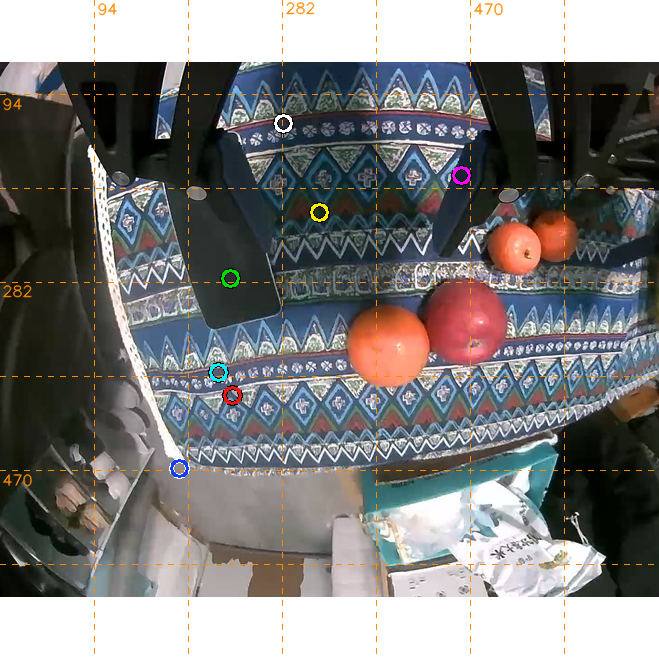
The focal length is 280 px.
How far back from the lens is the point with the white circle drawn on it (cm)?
17.3 cm
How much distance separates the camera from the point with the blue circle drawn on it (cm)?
92.7 cm
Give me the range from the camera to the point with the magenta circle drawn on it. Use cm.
7.3 cm
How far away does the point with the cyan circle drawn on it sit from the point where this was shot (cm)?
25.7 cm
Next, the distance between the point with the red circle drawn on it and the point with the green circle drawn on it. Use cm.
11.6 cm
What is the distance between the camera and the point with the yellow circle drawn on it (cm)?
21.4 cm
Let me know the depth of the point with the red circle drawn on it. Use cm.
26.7 cm
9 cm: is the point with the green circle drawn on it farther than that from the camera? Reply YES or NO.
YES
